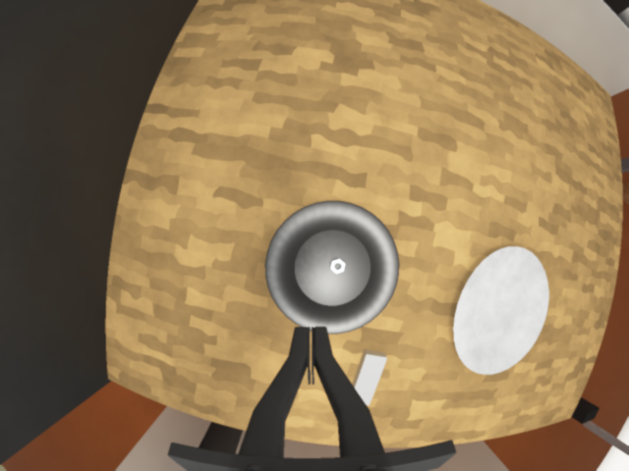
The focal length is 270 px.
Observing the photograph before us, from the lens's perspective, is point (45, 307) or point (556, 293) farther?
point (556, 293)

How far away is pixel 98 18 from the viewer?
21.2 cm

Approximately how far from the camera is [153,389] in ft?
1.378

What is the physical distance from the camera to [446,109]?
0.436 metres

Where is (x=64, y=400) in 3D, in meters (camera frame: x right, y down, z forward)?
(-0.438, 0.290, 0.271)

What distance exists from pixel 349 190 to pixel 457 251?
8.63 inches

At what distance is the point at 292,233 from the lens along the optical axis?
0.416 meters

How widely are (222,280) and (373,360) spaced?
0.281m

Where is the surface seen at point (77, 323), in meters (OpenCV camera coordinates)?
(-0.410, 0.152, 0.330)

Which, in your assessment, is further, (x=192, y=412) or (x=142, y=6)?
(x=192, y=412)

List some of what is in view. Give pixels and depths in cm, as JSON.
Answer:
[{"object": "plate", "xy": [312, 273], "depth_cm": 42.5}, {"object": "nut", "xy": [339, 270], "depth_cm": 41.6}, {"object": "block", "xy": [369, 374], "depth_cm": 41.0}]

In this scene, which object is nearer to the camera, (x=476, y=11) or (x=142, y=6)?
(x=142, y=6)

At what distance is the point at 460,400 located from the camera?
0.437 meters

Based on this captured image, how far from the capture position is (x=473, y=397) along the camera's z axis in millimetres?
437

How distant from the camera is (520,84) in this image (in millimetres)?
442

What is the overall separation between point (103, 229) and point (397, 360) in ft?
1.881

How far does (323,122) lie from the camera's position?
0.429m

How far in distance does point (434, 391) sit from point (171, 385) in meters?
0.507
